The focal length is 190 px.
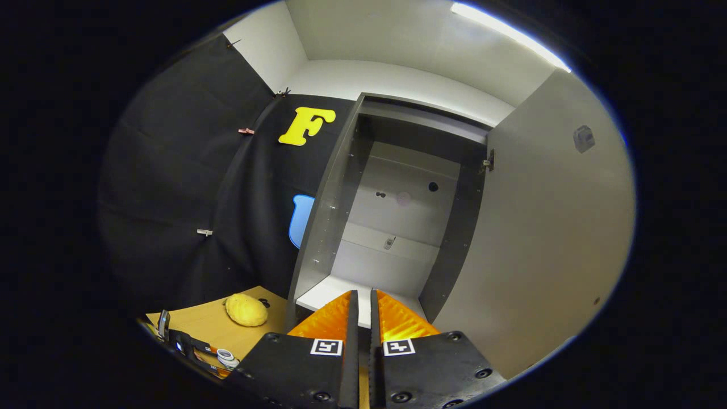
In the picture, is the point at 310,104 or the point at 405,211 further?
the point at 310,104

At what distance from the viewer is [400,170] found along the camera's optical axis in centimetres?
66.5

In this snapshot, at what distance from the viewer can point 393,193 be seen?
661 mm

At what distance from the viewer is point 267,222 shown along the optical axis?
0.930 m

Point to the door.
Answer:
(545, 227)

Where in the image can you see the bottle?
(227, 356)

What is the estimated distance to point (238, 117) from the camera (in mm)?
810

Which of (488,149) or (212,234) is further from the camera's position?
(212,234)

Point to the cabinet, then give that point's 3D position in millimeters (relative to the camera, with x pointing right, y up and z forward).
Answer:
(392, 227), at (99, -76, 647)

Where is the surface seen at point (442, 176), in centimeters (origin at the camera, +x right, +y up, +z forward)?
(29.3, 13.7, 63.7)

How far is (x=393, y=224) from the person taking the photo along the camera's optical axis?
0.648 m

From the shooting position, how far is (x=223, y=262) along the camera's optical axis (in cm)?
89.3

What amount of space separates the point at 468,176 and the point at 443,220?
20.5cm

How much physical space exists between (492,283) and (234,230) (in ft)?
4.039

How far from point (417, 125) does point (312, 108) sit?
2.890ft

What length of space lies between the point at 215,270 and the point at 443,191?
143.6 cm

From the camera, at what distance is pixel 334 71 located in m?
1.075

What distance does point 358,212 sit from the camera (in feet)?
2.203

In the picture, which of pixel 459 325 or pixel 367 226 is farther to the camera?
pixel 367 226

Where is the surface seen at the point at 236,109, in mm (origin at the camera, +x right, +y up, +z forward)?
(-800, 706, 762)
